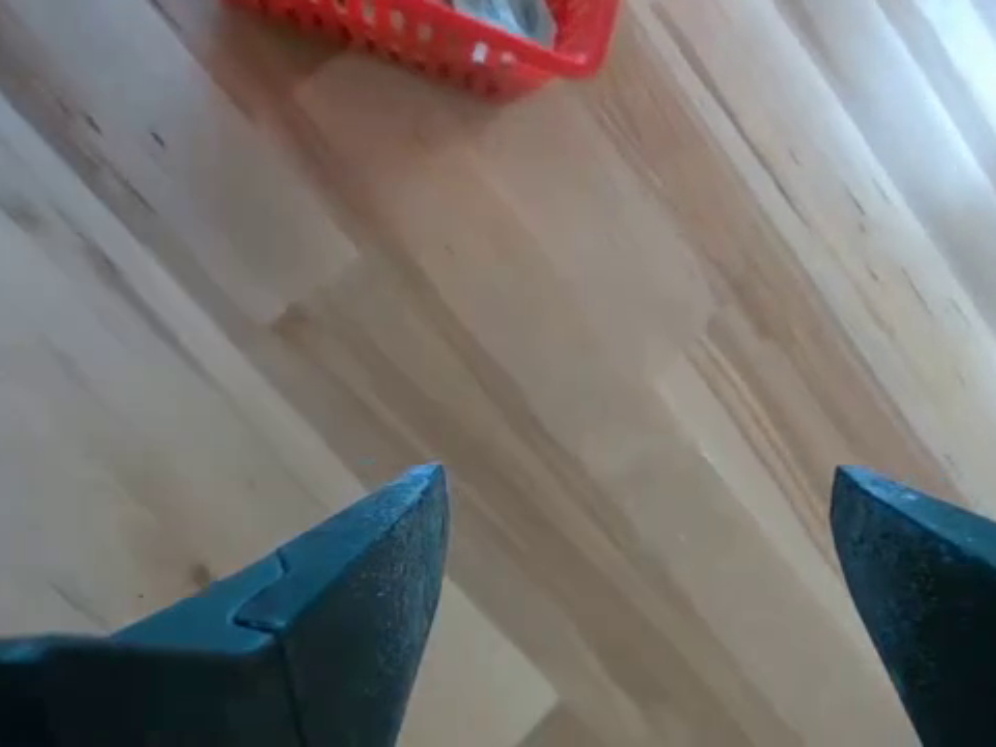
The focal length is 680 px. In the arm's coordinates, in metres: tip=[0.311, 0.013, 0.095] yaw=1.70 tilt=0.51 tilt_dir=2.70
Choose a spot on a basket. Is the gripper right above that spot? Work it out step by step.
Basket: pixel (434, 40)
Spot straight below the gripper: (523, 455)
Offset right in the picture ≈ -0.032 m
Offset up in the picture ≈ 0.108 m
Picture right, in the arm's axes = (cos(yaw), sin(yaw)) = (cos(1.70), sin(1.70)) = (-0.129, 0.992)
Picture up, in the arm's axes = (-sin(yaw), cos(yaw)) = (-0.992, -0.129)
Move = offset right × picture right + offset up × picture up = -0.032 × (-0.129, 0.992) + 0.108 × (-0.992, -0.129) = (-0.103, -0.046) m
New position = tip + move = (0.311, 0.013) + (-0.103, -0.046) = (0.208, -0.033) m
Length of the move = √((-0.103)² + (-0.046)²) = 0.113 m
Lined up (within 0.02 m)? 0.113 ≥ 0.02, so no
